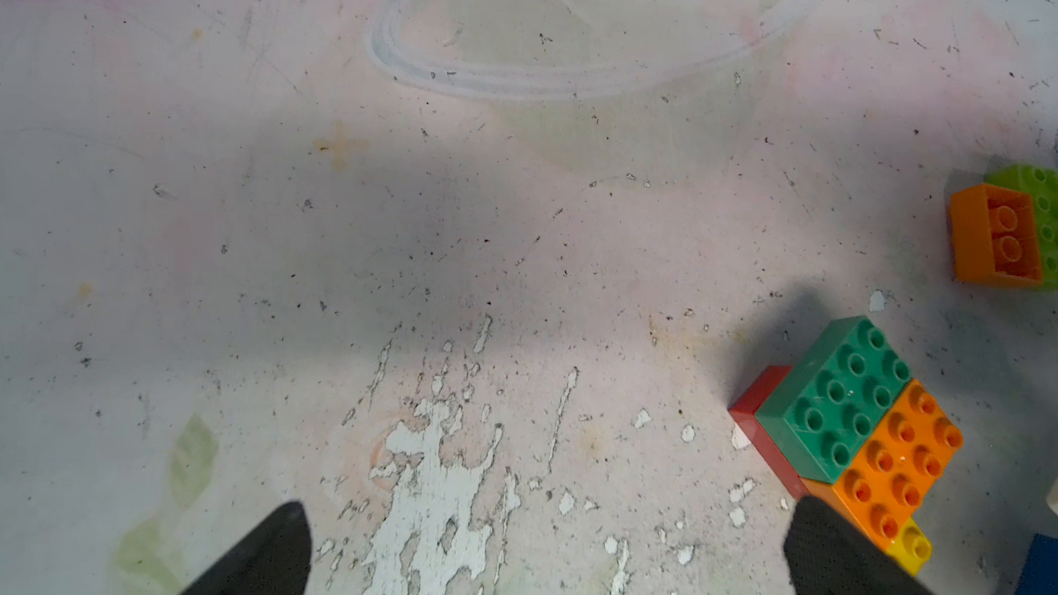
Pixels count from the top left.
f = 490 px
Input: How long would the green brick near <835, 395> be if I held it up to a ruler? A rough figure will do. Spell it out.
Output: sixty-five millimetres
